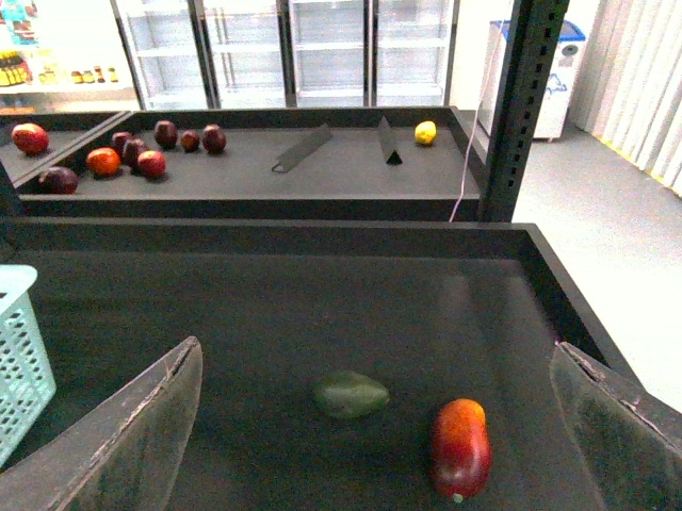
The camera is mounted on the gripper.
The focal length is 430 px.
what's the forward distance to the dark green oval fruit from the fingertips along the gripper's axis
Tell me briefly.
Close to 296 millimeters.

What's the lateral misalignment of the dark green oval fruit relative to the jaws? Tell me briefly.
Looks like 2 millimeters to the left.

